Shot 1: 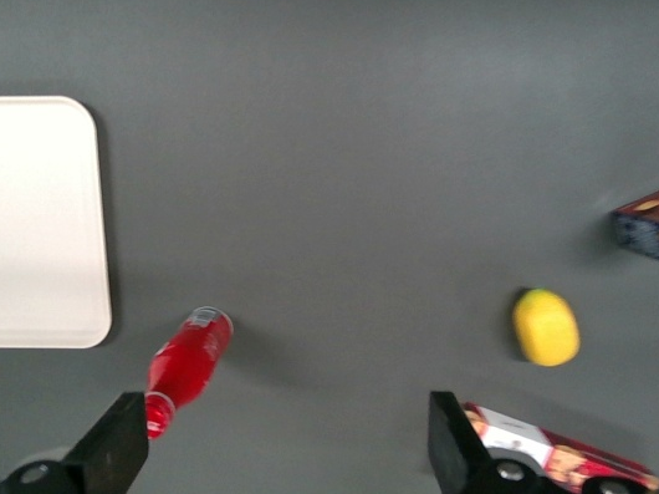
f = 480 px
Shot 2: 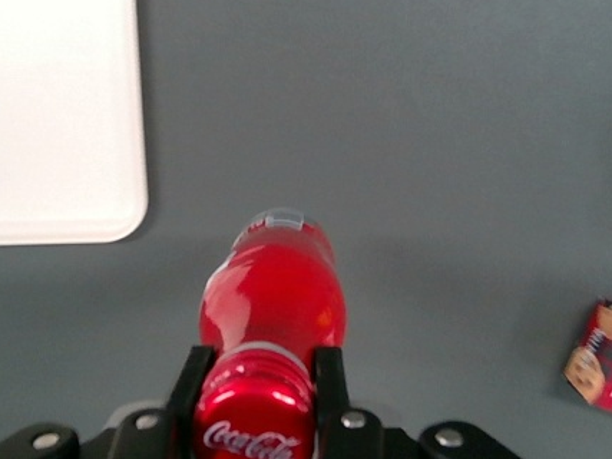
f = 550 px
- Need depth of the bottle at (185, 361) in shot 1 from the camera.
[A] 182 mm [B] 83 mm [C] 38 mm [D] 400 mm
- [D] 400 mm
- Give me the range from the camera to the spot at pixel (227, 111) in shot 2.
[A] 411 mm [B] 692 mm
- [A] 411 mm
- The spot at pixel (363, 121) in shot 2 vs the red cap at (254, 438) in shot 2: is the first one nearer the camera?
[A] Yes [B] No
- [B] No
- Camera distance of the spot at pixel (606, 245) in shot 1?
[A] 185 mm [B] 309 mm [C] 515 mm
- [C] 515 mm
